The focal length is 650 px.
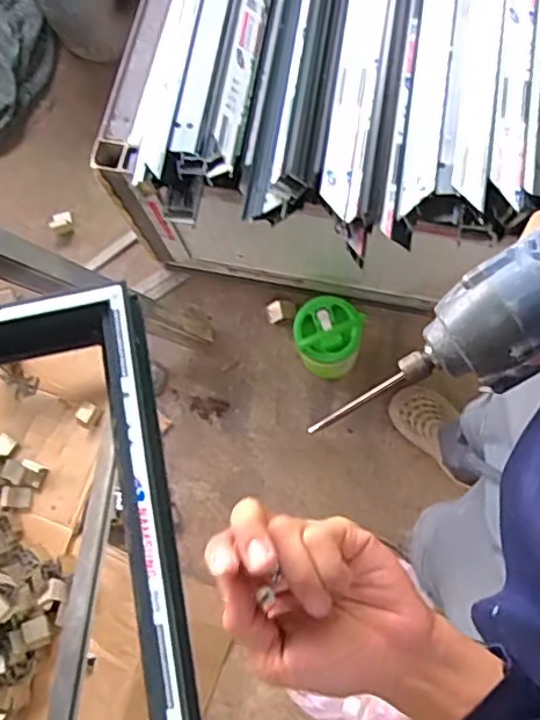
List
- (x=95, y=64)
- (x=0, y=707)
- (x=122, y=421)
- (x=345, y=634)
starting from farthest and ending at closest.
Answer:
(x=95, y=64), (x=0, y=707), (x=122, y=421), (x=345, y=634)

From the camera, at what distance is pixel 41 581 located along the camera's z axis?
4.610 ft

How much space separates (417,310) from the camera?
1.414m

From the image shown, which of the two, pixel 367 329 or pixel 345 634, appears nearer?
pixel 345 634

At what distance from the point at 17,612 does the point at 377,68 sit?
48.67 inches

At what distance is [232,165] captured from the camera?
37.86 inches

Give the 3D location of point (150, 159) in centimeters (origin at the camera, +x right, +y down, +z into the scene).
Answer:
(-18.9, -31.9, 102.6)

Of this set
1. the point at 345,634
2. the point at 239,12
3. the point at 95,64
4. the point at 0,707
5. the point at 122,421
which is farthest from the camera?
the point at 95,64

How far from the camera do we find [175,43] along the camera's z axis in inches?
42.11

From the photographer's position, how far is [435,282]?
1250mm

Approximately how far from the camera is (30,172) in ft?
5.206

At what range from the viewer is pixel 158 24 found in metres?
1.152

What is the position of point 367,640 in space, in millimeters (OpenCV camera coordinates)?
(54, 152, 353)

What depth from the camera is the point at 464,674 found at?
360mm

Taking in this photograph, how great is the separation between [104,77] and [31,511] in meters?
1.079

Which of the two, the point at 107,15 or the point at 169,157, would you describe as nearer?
the point at 169,157

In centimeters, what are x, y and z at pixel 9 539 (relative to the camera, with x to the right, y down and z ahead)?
(-55.6, 38.4, 142.7)

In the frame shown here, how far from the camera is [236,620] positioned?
0.350 metres

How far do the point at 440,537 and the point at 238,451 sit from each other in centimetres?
77.1

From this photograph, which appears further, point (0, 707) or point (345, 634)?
point (0, 707)

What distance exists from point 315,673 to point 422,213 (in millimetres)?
748

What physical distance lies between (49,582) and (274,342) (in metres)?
0.704

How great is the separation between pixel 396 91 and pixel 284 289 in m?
0.614
